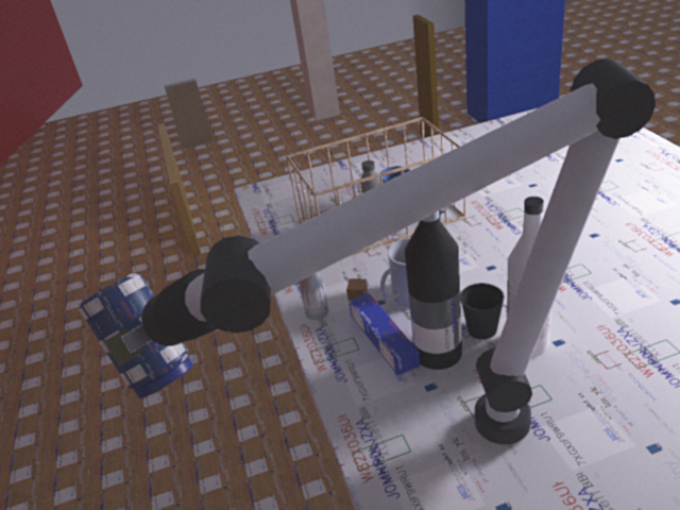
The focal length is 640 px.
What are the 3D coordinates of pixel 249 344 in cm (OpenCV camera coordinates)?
(-37.2, 36.9, 265.5)

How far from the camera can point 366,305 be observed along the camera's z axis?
49.11 inches

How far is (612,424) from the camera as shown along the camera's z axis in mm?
995

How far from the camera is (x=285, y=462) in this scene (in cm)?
215.6

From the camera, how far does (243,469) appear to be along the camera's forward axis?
2158mm

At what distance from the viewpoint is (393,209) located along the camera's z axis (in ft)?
2.122

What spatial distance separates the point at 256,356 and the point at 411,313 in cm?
158.9

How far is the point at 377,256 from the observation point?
4.726 ft

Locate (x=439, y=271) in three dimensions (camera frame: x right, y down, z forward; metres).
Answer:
(0.157, 0.026, 1.012)

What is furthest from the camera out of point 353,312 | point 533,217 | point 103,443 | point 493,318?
point 103,443

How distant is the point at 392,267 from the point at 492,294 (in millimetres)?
197

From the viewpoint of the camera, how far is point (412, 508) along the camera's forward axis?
92.7 cm

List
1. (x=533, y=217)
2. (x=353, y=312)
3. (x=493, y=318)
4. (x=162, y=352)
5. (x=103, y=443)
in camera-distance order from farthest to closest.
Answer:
(x=103, y=443)
(x=353, y=312)
(x=493, y=318)
(x=533, y=217)
(x=162, y=352)

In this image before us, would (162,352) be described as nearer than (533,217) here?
Yes

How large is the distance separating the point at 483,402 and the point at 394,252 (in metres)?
0.383

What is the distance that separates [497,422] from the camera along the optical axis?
98.6cm

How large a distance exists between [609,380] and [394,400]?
1.182ft

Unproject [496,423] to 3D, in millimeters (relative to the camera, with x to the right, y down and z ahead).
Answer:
(241, 259, 985)

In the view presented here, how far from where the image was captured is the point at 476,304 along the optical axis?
1.209 metres

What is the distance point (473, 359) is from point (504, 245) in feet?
1.168

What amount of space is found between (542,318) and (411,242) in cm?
24.7

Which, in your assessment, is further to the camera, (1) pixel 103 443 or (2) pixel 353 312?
(1) pixel 103 443
